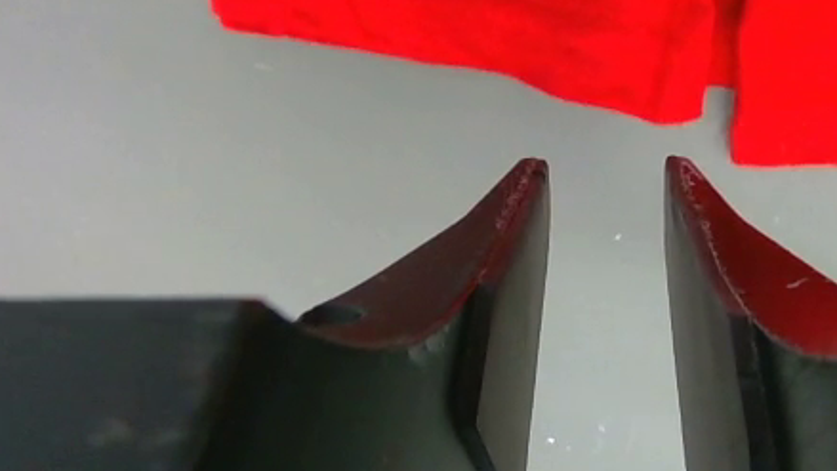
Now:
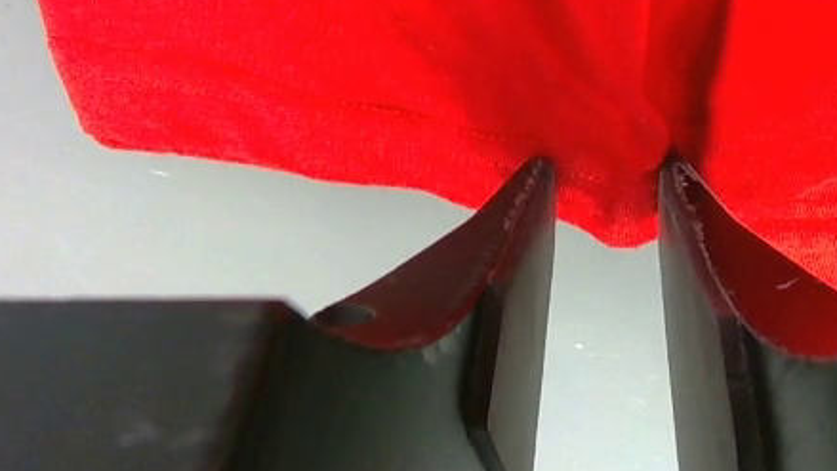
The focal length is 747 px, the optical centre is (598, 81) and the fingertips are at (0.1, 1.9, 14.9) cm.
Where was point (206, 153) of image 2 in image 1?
[314, 36]
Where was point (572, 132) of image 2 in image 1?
[633, 9]
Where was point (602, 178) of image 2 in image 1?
[654, 56]
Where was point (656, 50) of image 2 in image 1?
out of view
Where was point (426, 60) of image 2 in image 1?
out of view
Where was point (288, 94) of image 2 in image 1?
out of view
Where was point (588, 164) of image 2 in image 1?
[639, 46]
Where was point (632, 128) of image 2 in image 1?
[683, 2]
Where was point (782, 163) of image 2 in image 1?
[808, 34]
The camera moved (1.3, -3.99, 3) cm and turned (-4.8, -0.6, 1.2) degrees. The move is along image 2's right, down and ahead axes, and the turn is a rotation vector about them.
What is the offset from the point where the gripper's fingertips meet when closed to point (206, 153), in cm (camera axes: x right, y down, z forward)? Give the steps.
In image 1: (314, 36)
Lens distortion: small
Without the rotation = (314, 36) rotated by (4.8, 0.6, -1.2) degrees = (319, -21)
Shift in y = -21 - 153 = -174 px
Pixels from centre = -21 - 81 = -102 px
Depth = (focal length · move down - pixels from centre · move ahead) / shift = (747 · (-3.99) - (-102) · 3) / (-174) = (-2980.53 - (-306)) / (-174) = -2674.53 / (-174) = 15.4 cm
Right of the camera = (x - centre x) · depth / focal length = (206 - 598) · 15.4 / 747 = -8.1 cm
Down from the camera = (y - centre y) · depth / focal length = (153 - 81) · 15.4 / 747 = 1.5 cm
From the fingertips = (right, down, depth) - fingertips = (-8.1, 1.5, 15.4) - (0.1, 1.9, 14.9) = (-8.2, -0.4, 0.5) cm
Between the fingers? no
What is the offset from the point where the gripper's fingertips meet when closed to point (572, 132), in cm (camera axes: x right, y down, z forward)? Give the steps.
In image 1: (633, 9)
Lens distortion: small
Without the rotation = (633, 9) rotated by (4.8, 0.6, -1.2) degrees = (639, -56)
Shift in y = -56 - 132 = -188 px
Pixels from centre = -56 - 81 = -137 px
Depth = (focal length · move down - pixels from centre · move ahead) / shift = (747 · (-3.99) - (-137) · 3) / (-188) = (-2980.53 - (-411)) / (-188) = -2569.53 / (-188) = 13.7 cm
Right of the camera = (x - centre x) · depth / focal length = (572 - 598) · 13.7 / 747 = -0.5 cm
Down from the camera = (y - centre y) · depth / focal length = (132 - 81) · 13.7 / 747 = 0.9 cm
From the fingertips = (right, down, depth) - fingertips = (-0.5, 0.9, 13.7) - (0.1, 1.9, 14.9) = (-0.6, -1.0, -1.2) cm
Between the fingers? maybe
